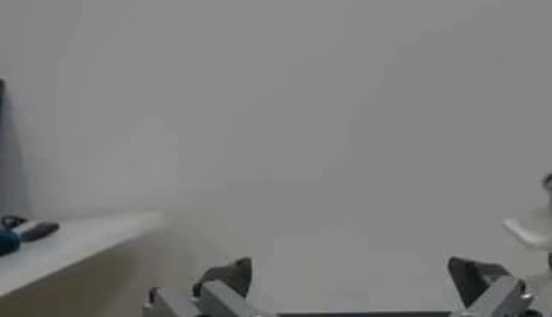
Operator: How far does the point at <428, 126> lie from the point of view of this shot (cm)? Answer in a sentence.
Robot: Relative to the camera, the point at <428, 126> sits at a depth of 64.4 cm.
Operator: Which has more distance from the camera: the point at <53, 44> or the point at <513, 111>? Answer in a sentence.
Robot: Between the point at <513, 111> and the point at <53, 44>, the more distant from the lens is the point at <53, 44>.
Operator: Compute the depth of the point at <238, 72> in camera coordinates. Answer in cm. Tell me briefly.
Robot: The depth at the point at <238, 72> is 69.4 cm.
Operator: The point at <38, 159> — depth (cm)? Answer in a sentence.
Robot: The camera sees the point at <38, 159> at a depth of 77.5 cm.
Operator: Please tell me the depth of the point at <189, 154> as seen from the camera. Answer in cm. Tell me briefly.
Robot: The point at <189, 154> is at a depth of 72.2 cm.
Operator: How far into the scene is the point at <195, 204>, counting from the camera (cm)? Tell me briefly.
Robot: The depth of the point at <195, 204> is 72.7 cm.
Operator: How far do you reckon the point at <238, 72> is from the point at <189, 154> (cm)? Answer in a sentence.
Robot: The actual distance between the point at <238, 72> and the point at <189, 154> is close to 13.8 cm.
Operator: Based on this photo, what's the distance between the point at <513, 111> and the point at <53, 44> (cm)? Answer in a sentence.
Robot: The distance of the point at <513, 111> from the point at <53, 44> is about 65.9 cm.
